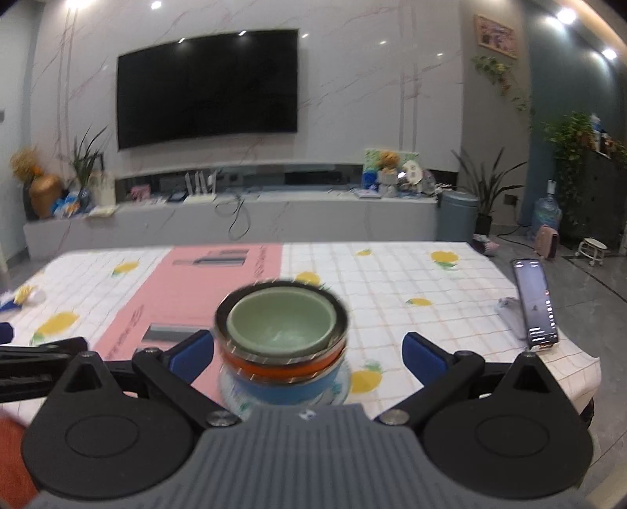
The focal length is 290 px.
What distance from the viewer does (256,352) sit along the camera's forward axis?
232 millimetres

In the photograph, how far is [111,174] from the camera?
1.669 metres

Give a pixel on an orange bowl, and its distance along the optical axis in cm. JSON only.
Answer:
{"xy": [251, 366], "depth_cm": 22.8}

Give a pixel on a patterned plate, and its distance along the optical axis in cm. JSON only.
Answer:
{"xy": [345, 386], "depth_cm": 30.5}

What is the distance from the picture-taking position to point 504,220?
2093 millimetres

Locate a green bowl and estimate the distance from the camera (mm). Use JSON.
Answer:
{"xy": [282, 323], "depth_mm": 282}

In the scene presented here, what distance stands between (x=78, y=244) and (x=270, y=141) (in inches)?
60.28

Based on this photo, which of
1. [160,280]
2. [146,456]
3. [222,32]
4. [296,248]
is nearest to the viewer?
[146,456]

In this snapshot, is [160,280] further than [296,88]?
No

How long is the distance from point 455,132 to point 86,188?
2.646 meters

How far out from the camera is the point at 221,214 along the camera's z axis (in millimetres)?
1634

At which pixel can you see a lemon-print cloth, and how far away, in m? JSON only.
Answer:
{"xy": [412, 274], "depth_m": 0.609}

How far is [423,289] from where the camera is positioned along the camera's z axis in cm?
54.9

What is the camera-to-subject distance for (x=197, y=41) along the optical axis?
4.283 feet

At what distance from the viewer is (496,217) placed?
2077 mm

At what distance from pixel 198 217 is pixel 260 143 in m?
0.603

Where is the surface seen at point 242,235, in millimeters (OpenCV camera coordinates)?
(-392, -170, 1699)

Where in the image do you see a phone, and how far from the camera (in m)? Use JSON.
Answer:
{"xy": [535, 302], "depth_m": 0.376}

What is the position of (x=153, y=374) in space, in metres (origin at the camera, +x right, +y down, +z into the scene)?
(-0.044, 0.031, 0.070)

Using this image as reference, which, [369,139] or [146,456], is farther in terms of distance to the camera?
[369,139]

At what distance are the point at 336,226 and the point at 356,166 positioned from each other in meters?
0.487

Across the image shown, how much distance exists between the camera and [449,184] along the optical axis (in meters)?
1.932

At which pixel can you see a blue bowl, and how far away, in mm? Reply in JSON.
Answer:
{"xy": [286, 388], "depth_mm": 234}
